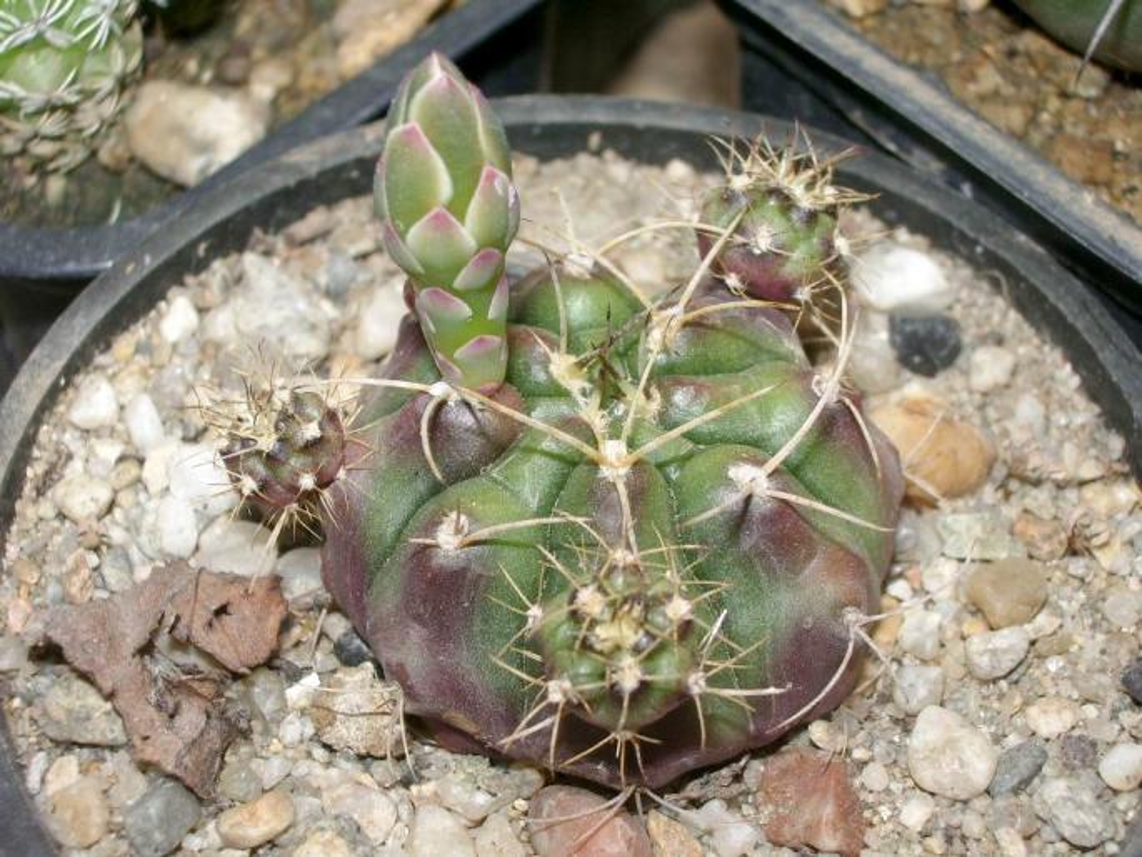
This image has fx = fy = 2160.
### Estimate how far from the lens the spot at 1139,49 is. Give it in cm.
22.4 centimetres

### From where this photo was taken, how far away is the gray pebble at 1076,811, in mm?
183 millimetres

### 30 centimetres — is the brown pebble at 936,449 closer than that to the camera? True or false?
true

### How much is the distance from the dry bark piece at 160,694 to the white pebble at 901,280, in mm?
85 millimetres

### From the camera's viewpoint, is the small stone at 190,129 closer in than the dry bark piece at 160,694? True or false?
false

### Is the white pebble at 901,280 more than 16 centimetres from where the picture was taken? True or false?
true

